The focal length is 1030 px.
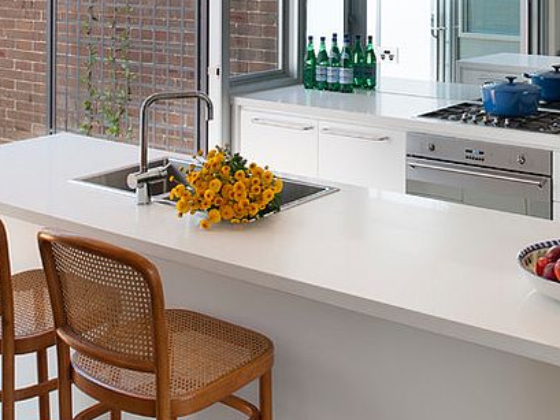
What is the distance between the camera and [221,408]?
9.15 ft

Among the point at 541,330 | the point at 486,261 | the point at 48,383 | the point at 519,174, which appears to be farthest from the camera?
the point at 519,174

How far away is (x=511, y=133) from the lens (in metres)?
4.00

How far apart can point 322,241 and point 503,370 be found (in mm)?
562

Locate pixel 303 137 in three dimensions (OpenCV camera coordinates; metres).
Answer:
(0.11, -0.34, 4.75)

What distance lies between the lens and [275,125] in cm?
486

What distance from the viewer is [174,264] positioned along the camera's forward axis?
293 centimetres

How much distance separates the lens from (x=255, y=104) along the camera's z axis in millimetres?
4946

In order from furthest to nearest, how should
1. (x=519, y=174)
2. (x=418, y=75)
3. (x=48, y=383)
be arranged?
(x=418, y=75) → (x=519, y=174) → (x=48, y=383)

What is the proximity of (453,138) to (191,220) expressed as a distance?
1.75 metres

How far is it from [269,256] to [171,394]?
382mm

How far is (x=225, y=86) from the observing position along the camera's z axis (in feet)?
16.4

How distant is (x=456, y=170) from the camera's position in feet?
13.8

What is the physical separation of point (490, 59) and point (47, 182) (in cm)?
233

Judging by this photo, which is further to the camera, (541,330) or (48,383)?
(48,383)

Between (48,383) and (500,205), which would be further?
(500,205)

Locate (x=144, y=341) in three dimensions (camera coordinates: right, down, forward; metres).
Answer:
(-0.29, 0.28, 2.25)

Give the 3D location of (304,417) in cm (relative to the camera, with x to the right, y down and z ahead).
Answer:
(6, 52, 261)

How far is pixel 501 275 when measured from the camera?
2.25m

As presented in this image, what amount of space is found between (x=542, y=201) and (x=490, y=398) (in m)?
1.86

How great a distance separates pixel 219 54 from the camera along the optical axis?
495cm

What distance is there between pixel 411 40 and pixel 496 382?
306 centimetres

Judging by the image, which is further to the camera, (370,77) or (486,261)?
(370,77)
